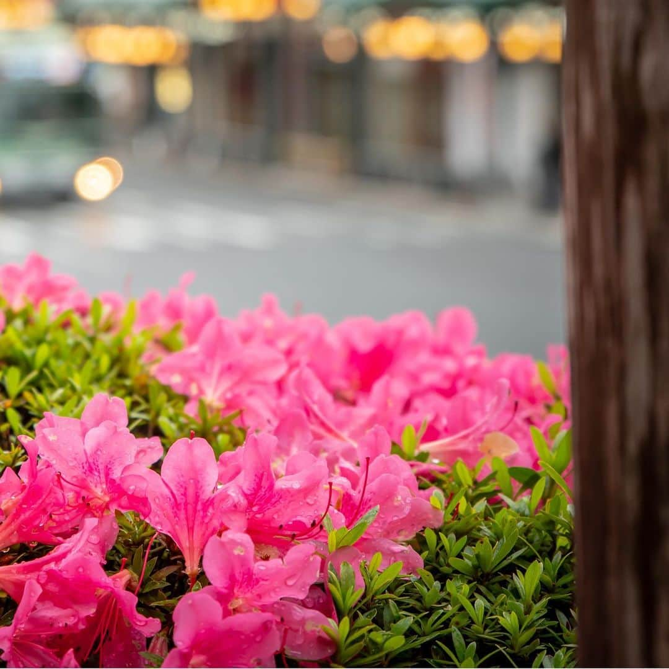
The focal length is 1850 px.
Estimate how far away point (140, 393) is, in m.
0.879
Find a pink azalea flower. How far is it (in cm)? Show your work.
Pixel: (187, 498)
Edge pixels: (167, 451), (197, 573)
Size in pixels = √((197 − 167)² + (573 − 451)²) = 126 px
Physical size ≈ 5.4 cm
Distance from the camera = focal length × physical size ÷ size in pixels = 1850 × 5.4 ÷ 126 = 79.3 cm
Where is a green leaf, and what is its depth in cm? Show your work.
Pixel: (562, 451)
Edge pixels: (559, 473), (567, 430)
Size in pixels = √((567 − 559)² + (473 − 430)²) = 44 px
Physical size ≈ 2.0 cm
Distance from the camera = focal length × physical size ÷ size in pixels = 1850 × 2.0 ÷ 44 = 84.1 cm
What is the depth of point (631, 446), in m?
0.759
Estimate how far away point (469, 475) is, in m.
0.836
